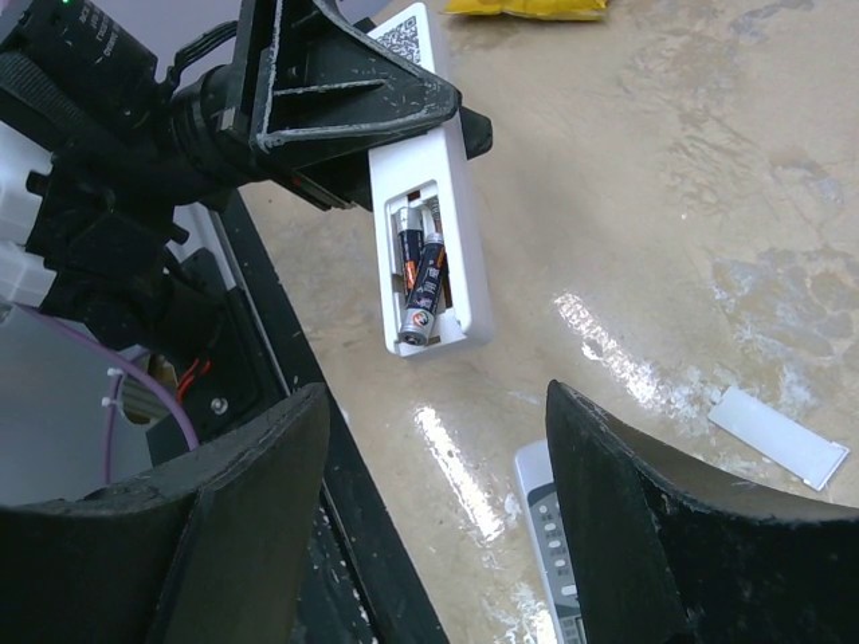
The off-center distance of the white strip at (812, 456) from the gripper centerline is 193 millimetres right.
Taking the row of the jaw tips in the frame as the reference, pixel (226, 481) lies below it.
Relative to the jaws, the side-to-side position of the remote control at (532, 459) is 56 millimetres right.
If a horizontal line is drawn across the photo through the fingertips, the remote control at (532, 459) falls below it.
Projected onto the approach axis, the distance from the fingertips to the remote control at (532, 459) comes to 59 millimetres.
